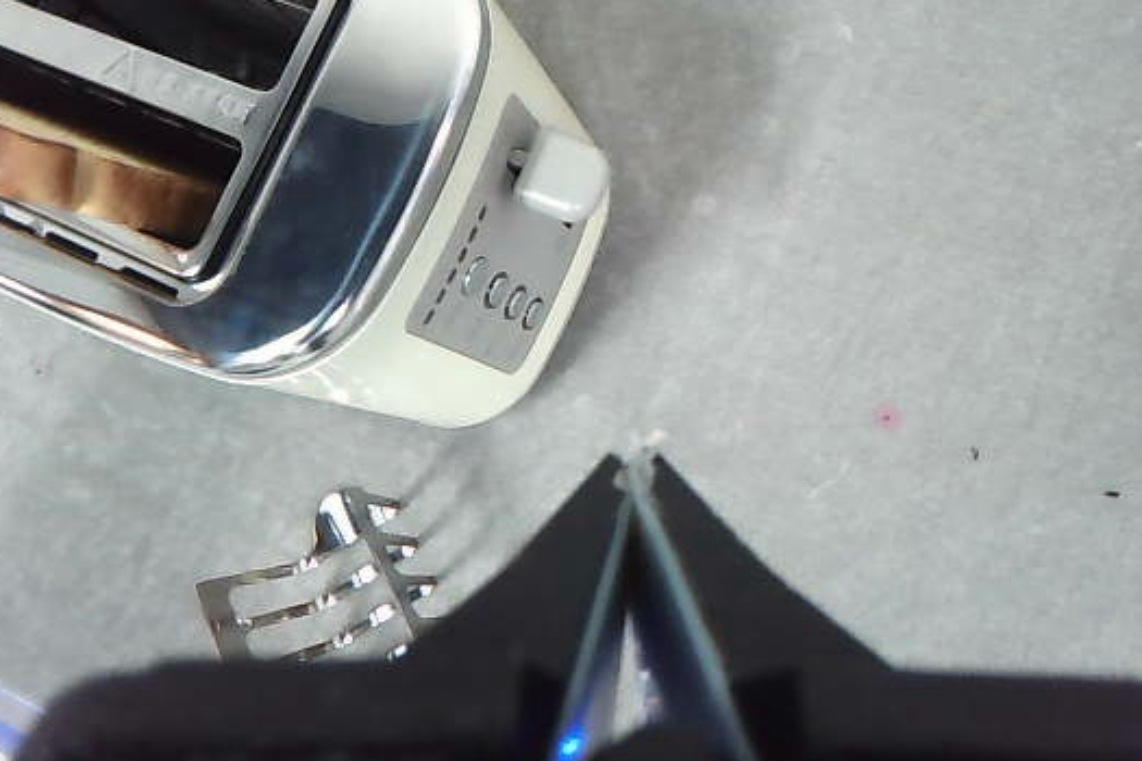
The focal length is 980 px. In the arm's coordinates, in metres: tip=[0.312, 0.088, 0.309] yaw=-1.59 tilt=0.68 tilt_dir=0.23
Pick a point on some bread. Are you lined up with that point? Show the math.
Bread: pixel (64, 159)
Spot straight below the gripper: (775, 544)
Offset right in the picture: about -0.173 m
Offset up in the picture: about 0.091 m
Picture right, in the arm's axes = (cos(yaw), sin(yaw)) = (cos(-1.59), sin(-1.59)) = (-0.019, -1.000)
Picture up, in the arm's axes = (-sin(yaw), cos(yaw)) = (1.000, -0.019)
Move = offset right * picture right + offset up * picture up = -0.173 * (-0.019, -1.000) + 0.091 * (1.000, -0.019) = (0.094, 0.171) m
Goal = tip + move = (0.312, 0.088) + (0.094, 0.171) = (0.406, 0.259) m
Length of the move = sqrt(0.094^2 + 0.171^2) = 0.195 m
Lined up (within 0.02 m)? 0.195 >= 0.02, so no
